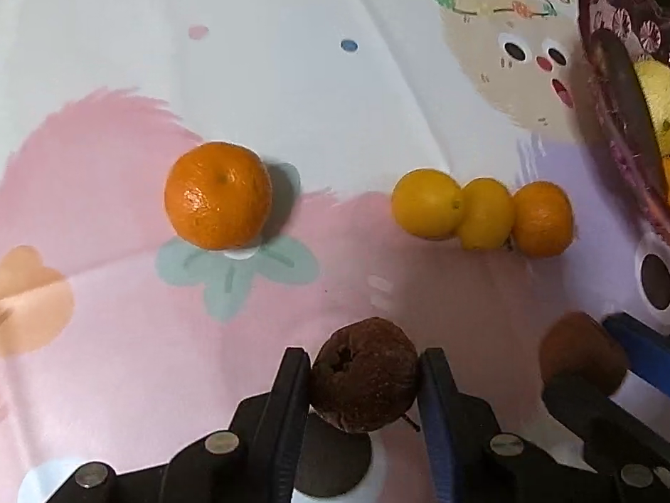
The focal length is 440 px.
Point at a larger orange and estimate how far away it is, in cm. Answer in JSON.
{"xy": [217, 194], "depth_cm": 16.0}
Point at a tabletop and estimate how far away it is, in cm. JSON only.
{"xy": [232, 5], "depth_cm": 23.2}
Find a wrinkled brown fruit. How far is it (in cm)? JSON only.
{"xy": [365, 382], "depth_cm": 11.2}
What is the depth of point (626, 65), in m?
0.215
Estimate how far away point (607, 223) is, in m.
0.254
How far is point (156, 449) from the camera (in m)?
0.158
